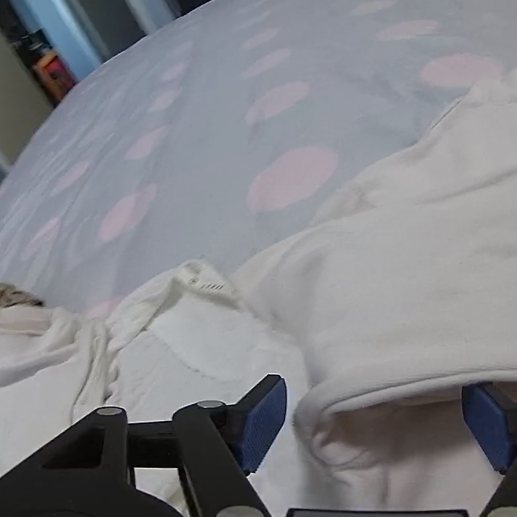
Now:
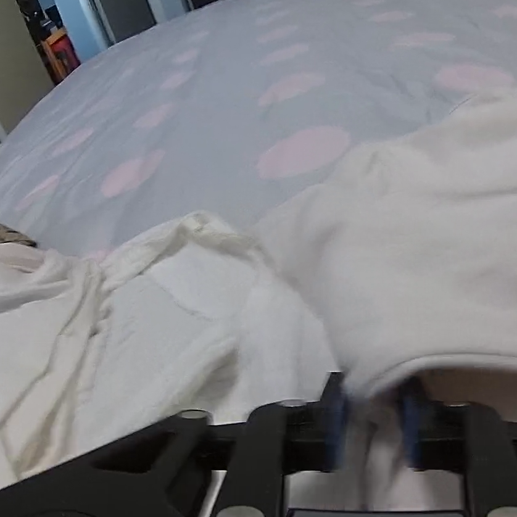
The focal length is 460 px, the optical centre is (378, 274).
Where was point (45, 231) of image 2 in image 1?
[51, 283]
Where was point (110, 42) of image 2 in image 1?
[102, 57]
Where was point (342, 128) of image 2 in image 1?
[329, 146]
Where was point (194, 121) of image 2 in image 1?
[184, 149]
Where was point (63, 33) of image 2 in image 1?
[54, 54]
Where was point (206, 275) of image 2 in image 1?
[205, 328]
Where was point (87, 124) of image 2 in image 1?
[82, 157]
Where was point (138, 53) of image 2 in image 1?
[127, 72]
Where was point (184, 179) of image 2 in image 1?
[178, 217]
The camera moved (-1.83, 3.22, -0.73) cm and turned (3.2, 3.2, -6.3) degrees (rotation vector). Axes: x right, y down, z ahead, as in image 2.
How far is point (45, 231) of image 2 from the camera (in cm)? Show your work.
Same point in image 1: (51, 283)
Lens distortion: too large to triangulate
Depth by eye ≈ 35.2 cm
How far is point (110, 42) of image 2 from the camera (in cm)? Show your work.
Same point in image 1: (102, 57)
Lens distortion: too large to triangulate
Depth by eye ≈ 283.1 cm
